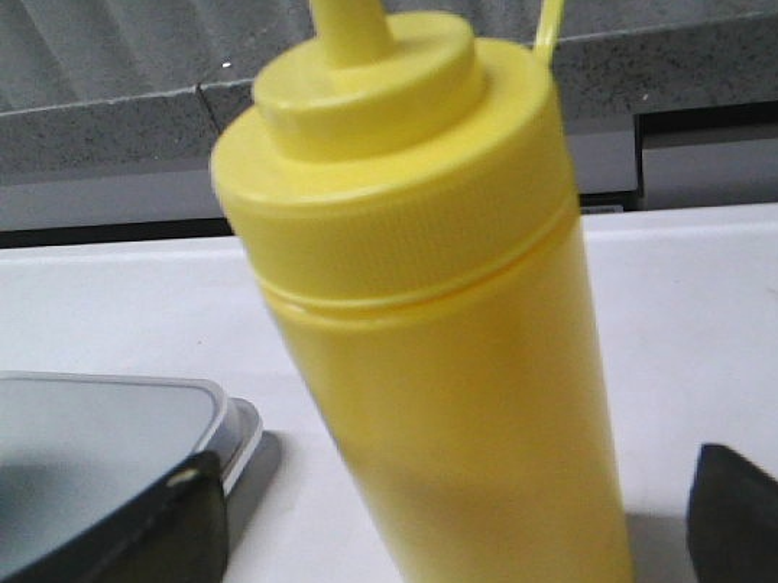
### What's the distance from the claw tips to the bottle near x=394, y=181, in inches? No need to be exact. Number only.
2

